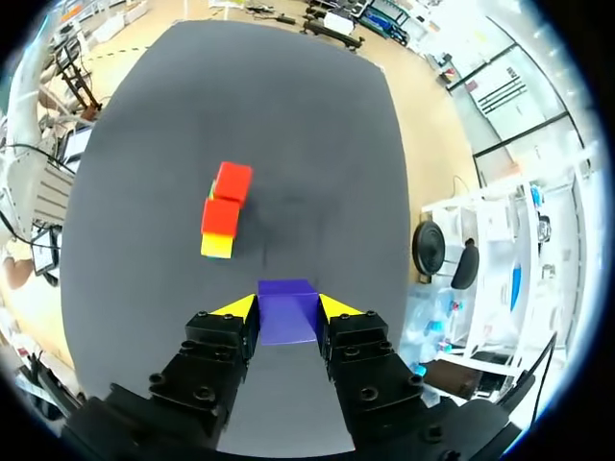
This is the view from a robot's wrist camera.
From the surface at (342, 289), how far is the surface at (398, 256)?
140 millimetres.
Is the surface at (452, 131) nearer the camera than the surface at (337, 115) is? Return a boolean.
False
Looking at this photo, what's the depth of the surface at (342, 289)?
315 millimetres.
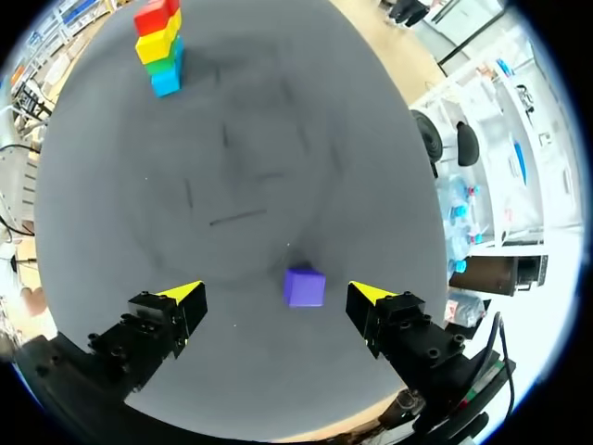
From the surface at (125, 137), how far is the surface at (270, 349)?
301 millimetres.
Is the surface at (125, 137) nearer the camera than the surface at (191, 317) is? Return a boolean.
False
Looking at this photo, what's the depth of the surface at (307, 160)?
203 millimetres.
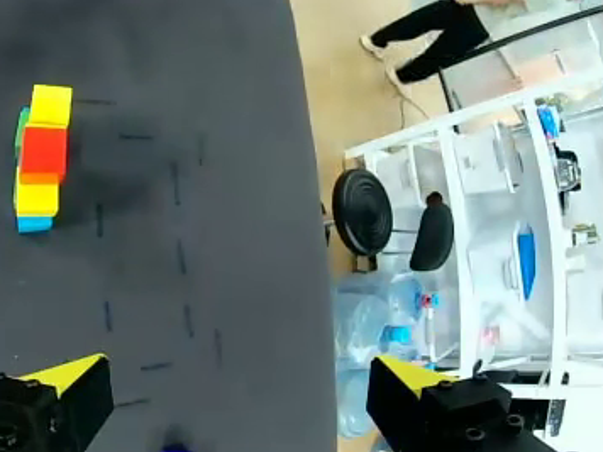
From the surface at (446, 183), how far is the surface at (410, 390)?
1654 millimetres.
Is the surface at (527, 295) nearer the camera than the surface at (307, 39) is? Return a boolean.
True
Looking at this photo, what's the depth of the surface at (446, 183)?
1583 millimetres.
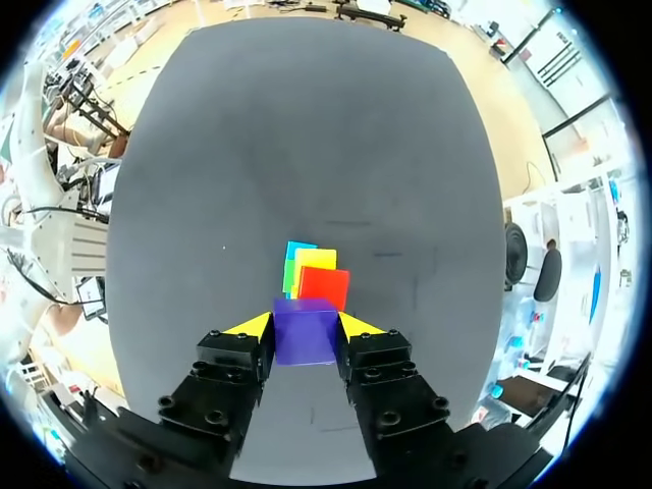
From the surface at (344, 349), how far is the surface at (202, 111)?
350 millimetres.
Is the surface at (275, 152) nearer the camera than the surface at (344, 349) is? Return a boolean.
False
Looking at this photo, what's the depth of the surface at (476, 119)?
290 millimetres.
